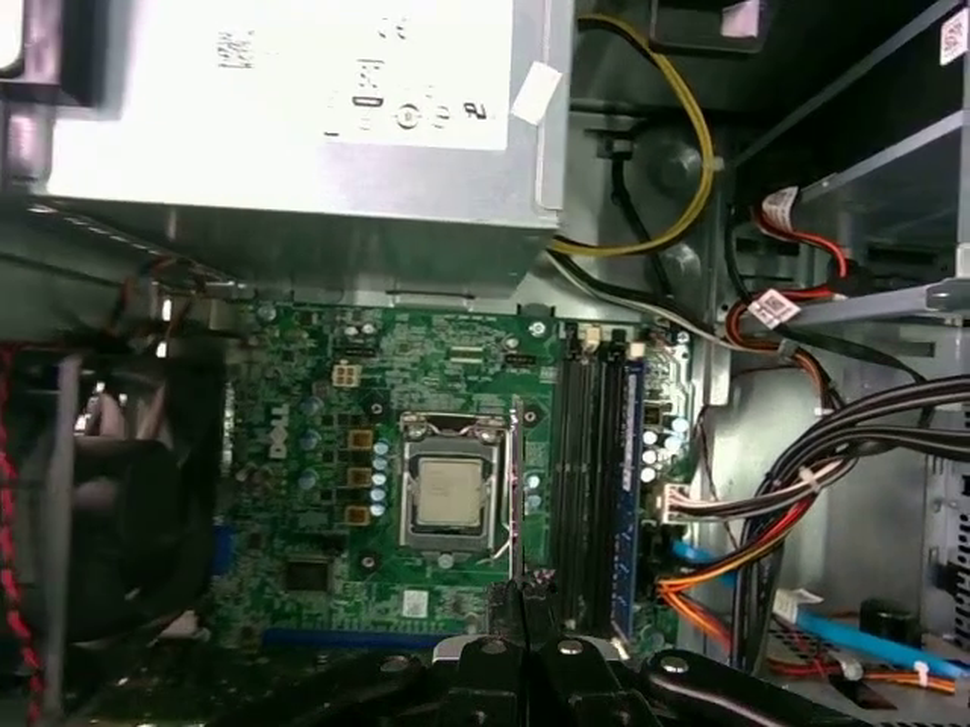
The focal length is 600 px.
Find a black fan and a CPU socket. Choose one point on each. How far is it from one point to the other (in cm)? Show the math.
Black fan: pixel (115, 438), depth ≈ 17.6 cm
CPU socket: pixel (456, 453), depth ≈ 28.9 cm
Gap across the image ≈ 9.8 cm
Depth gap = 28.9 - 17.6 = 11.3 cm
Straight-line distance = √(gap across the image² + depth gap²) = √(9.8² + 11.3²) = 15.0 cm
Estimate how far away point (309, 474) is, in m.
0.286
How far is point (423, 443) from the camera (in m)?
0.290
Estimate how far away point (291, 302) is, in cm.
29.2
